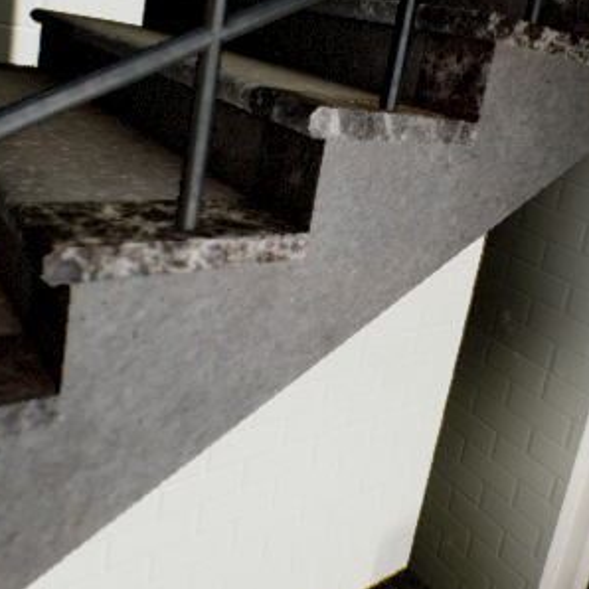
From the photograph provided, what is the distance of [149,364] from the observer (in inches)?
32.6

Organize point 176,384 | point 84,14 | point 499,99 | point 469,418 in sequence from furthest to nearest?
point 469,418 > point 84,14 > point 499,99 > point 176,384

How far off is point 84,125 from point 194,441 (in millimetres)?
704

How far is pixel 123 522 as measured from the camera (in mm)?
2968

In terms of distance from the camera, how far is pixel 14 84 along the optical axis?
161cm

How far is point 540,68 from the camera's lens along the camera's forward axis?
998 mm

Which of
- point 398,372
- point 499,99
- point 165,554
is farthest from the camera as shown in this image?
point 398,372

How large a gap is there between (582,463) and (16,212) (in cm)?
315

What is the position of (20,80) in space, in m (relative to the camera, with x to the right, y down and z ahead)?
(-0.70, -0.57, 1.68)

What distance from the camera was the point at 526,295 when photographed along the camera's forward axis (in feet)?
11.1

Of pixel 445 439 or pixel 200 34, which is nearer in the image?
pixel 200 34

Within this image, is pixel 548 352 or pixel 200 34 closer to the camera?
pixel 200 34

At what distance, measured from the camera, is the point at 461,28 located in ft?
3.06

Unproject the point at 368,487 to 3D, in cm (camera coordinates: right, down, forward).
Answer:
(46, 107, 388)

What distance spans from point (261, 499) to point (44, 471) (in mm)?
2701

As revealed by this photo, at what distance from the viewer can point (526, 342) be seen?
3427 millimetres

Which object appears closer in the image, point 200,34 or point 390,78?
point 200,34

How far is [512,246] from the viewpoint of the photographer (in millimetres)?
3410

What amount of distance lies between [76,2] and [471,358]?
9.28ft

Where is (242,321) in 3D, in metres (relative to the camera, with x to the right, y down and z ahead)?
(-0.06, 0.03, 0.88)

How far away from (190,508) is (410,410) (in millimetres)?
1338

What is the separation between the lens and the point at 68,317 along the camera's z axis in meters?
0.75

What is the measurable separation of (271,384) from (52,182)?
413mm
